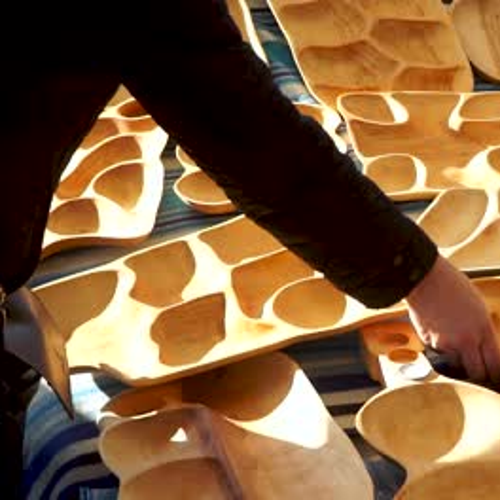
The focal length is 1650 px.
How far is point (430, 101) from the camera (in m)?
2.497
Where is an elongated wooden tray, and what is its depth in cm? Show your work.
Pixel: (197, 303)
Endpoints: (57, 319), (402, 303)
Apparent size = √((402 - 57)² + (319 - 303)²) = 345 px
Real size ≈ 40.0 cm
Distance from the camera = focal length × real size / apparent size = 1650 × 40.0 / 345 = 191.3 cm
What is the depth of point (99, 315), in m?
1.888
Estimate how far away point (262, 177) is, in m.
1.521
